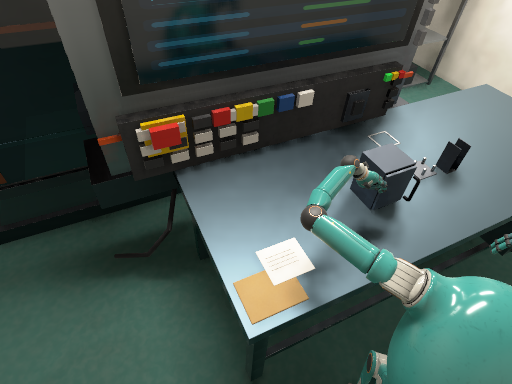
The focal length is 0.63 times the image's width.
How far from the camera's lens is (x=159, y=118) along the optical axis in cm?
148.6

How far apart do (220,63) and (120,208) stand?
155.5cm

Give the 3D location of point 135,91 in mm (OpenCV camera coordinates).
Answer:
(-510, -425, 1393)

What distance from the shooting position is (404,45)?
1894 millimetres

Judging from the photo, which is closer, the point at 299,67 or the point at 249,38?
the point at 249,38

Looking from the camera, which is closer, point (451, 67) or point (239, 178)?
point (239, 178)

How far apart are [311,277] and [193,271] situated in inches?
43.28

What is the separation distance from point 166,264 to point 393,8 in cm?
199.7

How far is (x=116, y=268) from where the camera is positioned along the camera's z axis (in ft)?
7.167

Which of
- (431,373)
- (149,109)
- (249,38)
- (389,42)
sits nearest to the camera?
(431,373)

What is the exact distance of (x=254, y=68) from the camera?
1568mm

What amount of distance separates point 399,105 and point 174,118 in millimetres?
1601

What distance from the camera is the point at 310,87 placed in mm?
1751

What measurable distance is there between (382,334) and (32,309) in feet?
6.854

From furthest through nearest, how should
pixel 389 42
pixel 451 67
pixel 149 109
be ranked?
pixel 451 67, pixel 389 42, pixel 149 109

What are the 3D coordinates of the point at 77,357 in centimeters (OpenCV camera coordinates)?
(-97.2, 90.1, 179.4)

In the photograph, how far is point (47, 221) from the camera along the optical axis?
2.316 m

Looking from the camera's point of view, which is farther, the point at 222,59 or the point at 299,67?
the point at 299,67

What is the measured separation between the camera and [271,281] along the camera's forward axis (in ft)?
4.225

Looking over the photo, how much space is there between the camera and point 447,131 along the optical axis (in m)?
2.086

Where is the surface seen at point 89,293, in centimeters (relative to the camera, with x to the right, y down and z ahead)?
(-103.8, 63.3, 205.4)

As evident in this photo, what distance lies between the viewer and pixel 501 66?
3667 mm

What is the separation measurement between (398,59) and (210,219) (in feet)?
4.991
